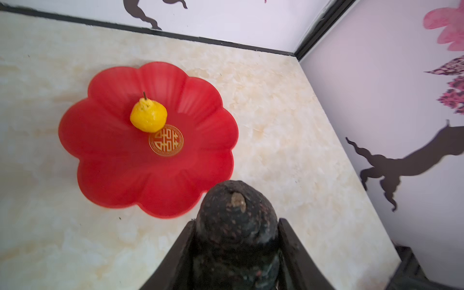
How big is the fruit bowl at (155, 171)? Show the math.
Actual span ~ 23.0 cm
Edges: (134, 204), (163, 62)
Apparent span = sqrt((163 - 134)**2 + (204 - 62)**2) = 145 px
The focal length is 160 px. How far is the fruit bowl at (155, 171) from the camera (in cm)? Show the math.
Distance = focal length * actual span / apparent span = 160 * 23.0 / 145 = 25.4 cm
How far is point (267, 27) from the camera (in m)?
0.554
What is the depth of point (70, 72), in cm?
27.4
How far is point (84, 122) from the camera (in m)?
0.222
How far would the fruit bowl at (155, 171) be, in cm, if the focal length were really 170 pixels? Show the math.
Distance = focal length * actual span / apparent span = 170 * 23.0 / 145 = 27.0 cm
